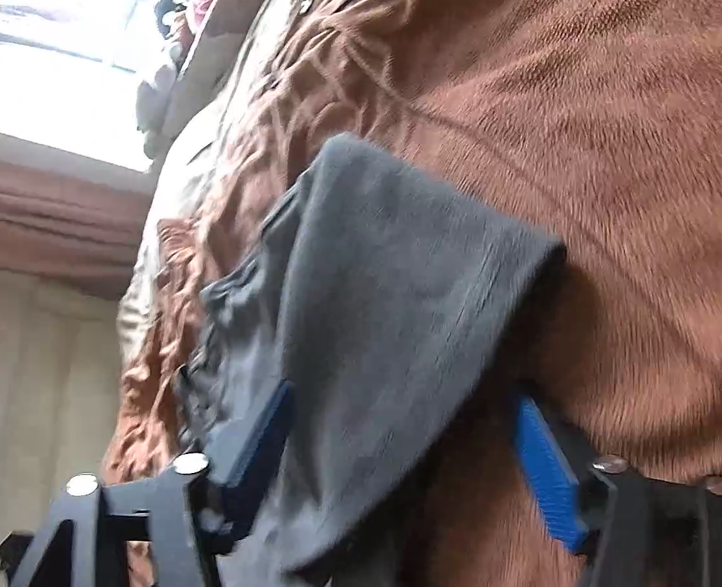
Q: What distance is there between point x=468, y=374 and point x=373, y=476?
[A] 45mm
[B] 24mm
[C] 7mm
[D] 12mm
A: A
Q: What is the depth value of point x=608, y=272?
[A] 94mm
[B] 10mm
[C] 45mm
[D] 22mm
A: A
Q: I'd like the distance from the camera to point x=468, y=374.
[A] 157mm
[B] 103mm
[C] 237mm
[D] 68mm
A: B
Q: Point x=368, y=419 or point x=685, y=320, farther from camera?
[A] point x=368, y=419
[B] point x=685, y=320
A: A
Q: What's the z-distance of point x=373, y=476 from the camera?
[A] 182mm
[B] 118mm
[C] 50mm
[D] 77mm
A: B
Q: please estimate depth for point x=653, y=95
[A] 86mm
[B] 45mm
A: A
Q: Depth reading at point x=620, y=298?
[A] 29mm
[B] 90mm
[C] 51mm
A: B
